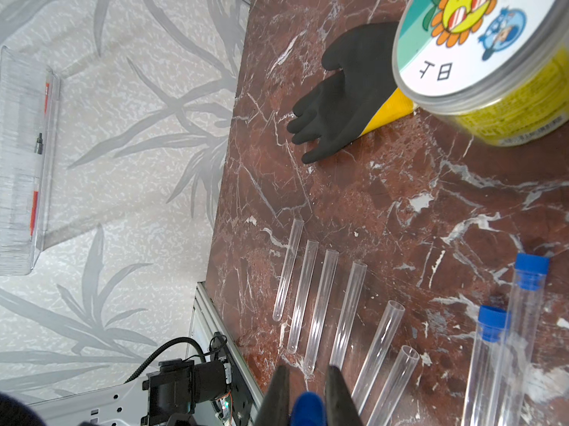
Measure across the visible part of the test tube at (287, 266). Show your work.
Actual span ≈ 15.3 cm
Opposite edges: (275, 320), (299, 219)
Span in pixels = sqrt((299 - 275)^2 + (320 - 219)^2) = 104 px
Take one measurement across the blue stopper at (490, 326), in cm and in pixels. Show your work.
Actual span ≈ 2.2 cm
Opposite edges: (488, 341), (494, 307)
Span in pixels = sqrt((494 - 488)^2 + (341 - 307)^2) = 35 px
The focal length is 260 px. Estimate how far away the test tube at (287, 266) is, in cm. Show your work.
Depth = focal length * actual span / span in pixels = 260 * 15.3 / 104 = 38.2 cm
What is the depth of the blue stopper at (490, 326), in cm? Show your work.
Depth = focal length * actual span / span in pixels = 260 * 2.2 / 35 = 16.3 cm
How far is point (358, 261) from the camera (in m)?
0.277
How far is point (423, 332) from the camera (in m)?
0.217
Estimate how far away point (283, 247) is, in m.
0.400
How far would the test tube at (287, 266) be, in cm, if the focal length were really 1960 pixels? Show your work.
Depth = focal length * actual span / span in pixels = 1960 * 15.3 / 104 = 288.3 cm
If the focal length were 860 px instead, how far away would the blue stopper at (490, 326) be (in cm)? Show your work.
Depth = focal length * actual span / span in pixels = 860 * 2.2 / 35 = 54.1 cm
